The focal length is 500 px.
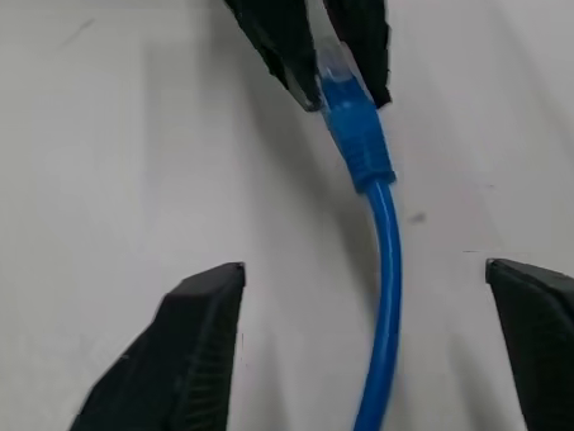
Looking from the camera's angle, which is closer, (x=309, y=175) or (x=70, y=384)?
(x=70, y=384)

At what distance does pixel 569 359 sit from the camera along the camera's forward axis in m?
0.068

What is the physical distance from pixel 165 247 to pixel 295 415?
6.6cm

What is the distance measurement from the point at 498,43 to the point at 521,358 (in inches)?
7.03

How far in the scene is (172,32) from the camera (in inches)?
8.31

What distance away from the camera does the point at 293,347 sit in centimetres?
14.6

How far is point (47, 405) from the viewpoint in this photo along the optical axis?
136mm

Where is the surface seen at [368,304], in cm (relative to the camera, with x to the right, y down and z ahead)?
(2.5, 2.8, 15.3)

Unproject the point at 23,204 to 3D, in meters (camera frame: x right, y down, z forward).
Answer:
(-0.086, -0.003, 0.167)

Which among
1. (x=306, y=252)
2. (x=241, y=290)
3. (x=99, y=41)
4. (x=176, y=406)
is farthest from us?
(x=99, y=41)

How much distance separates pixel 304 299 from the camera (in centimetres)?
15.4

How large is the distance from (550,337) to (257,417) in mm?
87

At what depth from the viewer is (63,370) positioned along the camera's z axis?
0.141 m

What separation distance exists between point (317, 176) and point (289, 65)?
2.31 inches

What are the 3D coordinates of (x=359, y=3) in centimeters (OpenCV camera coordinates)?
(1.9, -5.5, 12.9)

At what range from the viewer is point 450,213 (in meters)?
0.172

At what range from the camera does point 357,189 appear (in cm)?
12.4

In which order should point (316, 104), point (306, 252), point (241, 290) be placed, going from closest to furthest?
1. point (241, 290)
2. point (316, 104)
3. point (306, 252)

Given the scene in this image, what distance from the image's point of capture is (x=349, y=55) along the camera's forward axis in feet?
0.436

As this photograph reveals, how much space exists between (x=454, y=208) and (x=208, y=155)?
89 mm

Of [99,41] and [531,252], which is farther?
[99,41]

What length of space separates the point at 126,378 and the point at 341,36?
0.107 meters
